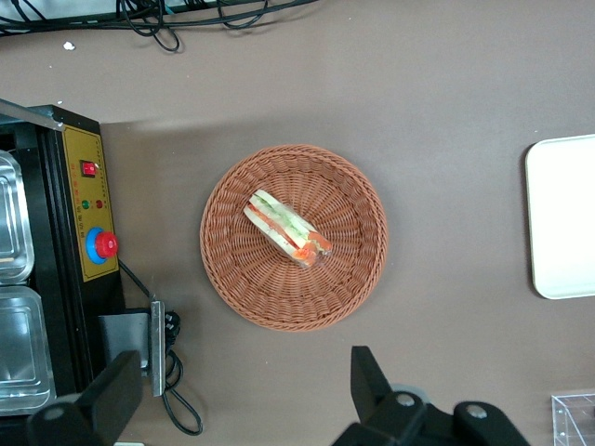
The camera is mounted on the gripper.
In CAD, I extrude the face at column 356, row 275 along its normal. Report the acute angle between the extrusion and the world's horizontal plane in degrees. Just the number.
37
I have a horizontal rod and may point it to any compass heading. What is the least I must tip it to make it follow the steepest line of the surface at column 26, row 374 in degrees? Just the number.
3
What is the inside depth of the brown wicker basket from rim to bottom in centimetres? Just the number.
4.5
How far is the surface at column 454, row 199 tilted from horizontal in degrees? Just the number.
0
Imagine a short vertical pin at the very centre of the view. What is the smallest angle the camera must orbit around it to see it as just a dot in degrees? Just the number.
5
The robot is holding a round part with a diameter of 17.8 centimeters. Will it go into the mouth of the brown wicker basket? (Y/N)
Y
